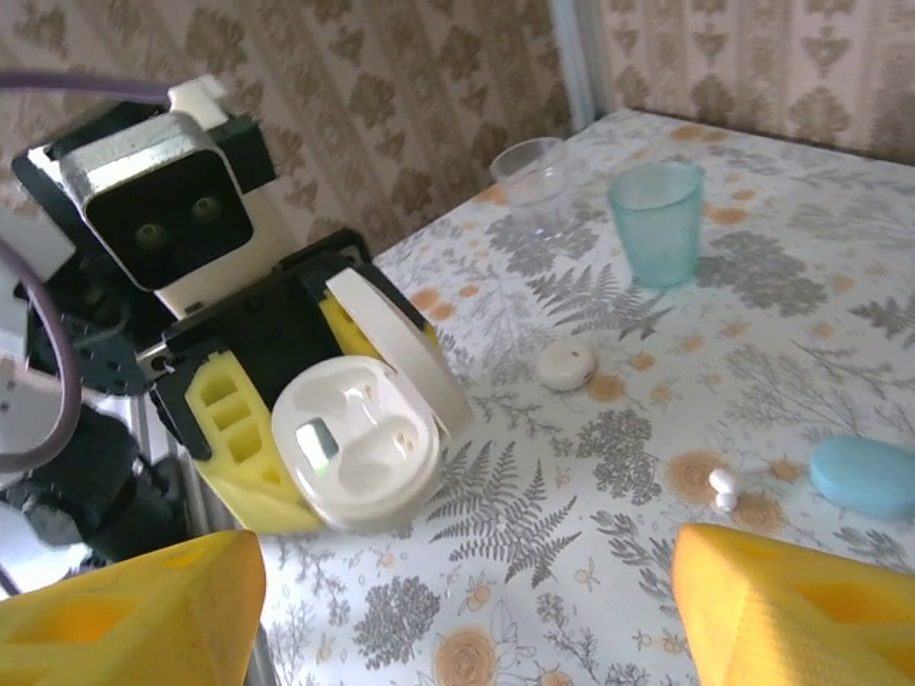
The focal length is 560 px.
### Robot gripper fingers open to 0.03 m: is the teal cup narrow enough to fit between them? Answer yes or no.
no

### I need the image direction: is the teal cup up or down from the white charging case at x=363, y=425 in this shot?
up

### Right or left: which way would the teal cup need to move to be horizontally centred in the frame?
left

### Look at the white charging case at x=363, y=425. Is the teal cup closer to the camera than that, or farther?
farther

### Would a person carrying the white charging case at x=363, y=425 over to the teal cup have to move it toward the right or the left side of the photo?
right

